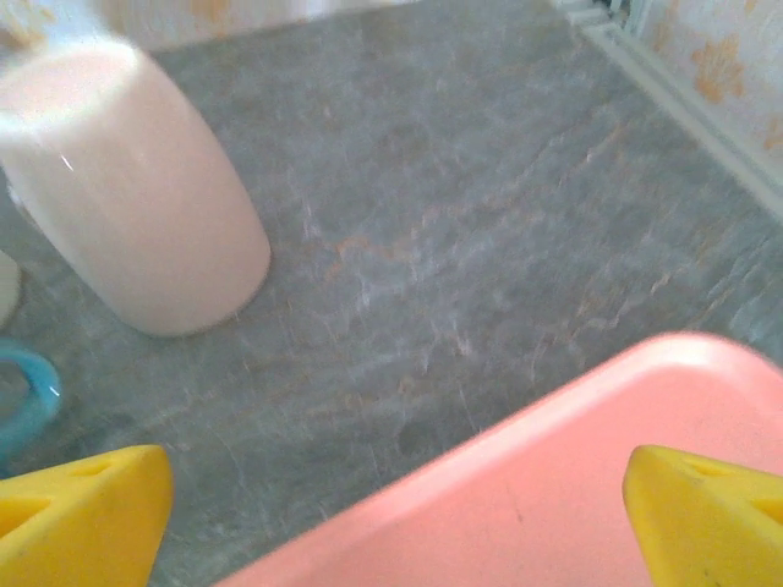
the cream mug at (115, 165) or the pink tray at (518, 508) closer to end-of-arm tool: The pink tray.
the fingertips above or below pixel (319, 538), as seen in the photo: Above.
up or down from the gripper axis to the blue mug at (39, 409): Down.
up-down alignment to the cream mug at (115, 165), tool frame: 4.1cm up.
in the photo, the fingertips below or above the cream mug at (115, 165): Below.
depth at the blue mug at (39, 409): 17.6cm.
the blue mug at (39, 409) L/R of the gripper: Left.
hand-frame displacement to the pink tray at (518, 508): 4.1cm right; 6.4cm down; 4.3cm forward.
